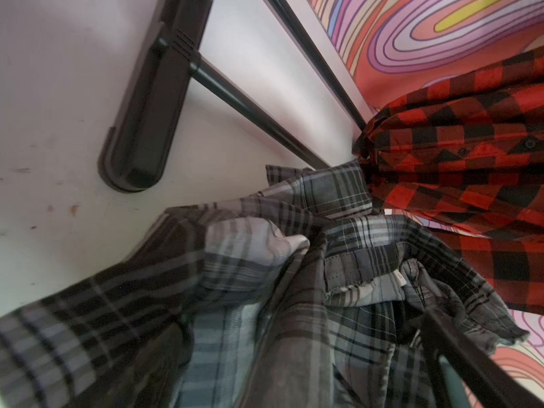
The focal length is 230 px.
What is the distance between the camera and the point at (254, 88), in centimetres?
About 31 centimetres.
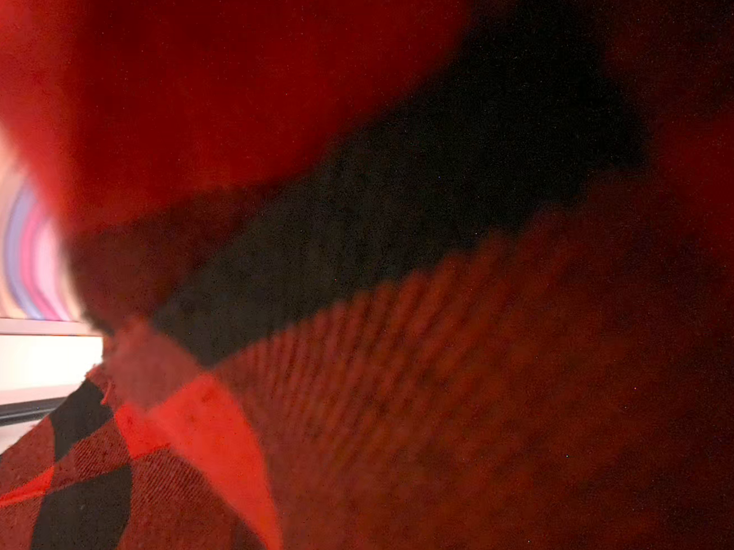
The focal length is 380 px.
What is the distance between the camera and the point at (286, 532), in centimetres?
About 6 centimetres.
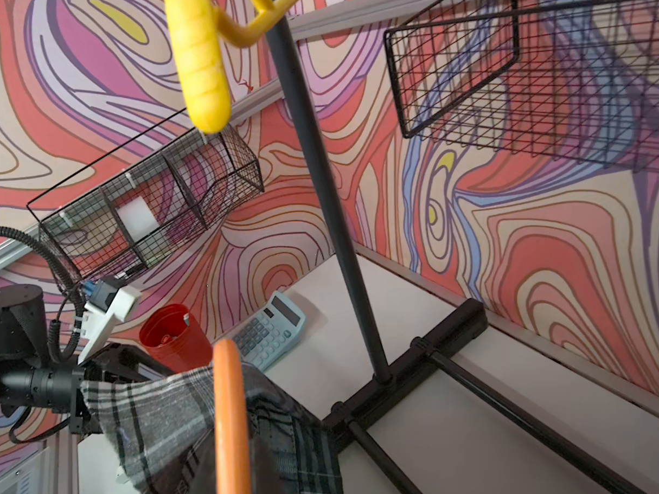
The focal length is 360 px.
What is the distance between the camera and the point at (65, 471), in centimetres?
About 58 centimetres.
